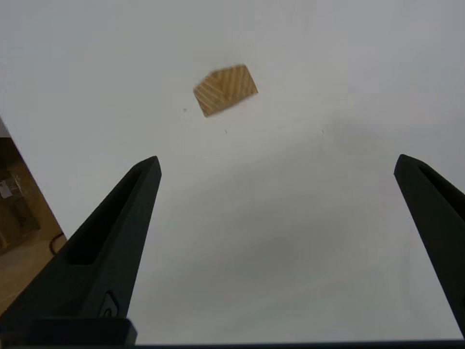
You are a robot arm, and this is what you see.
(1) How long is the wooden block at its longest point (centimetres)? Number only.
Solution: 5
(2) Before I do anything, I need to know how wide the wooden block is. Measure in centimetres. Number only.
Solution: 3
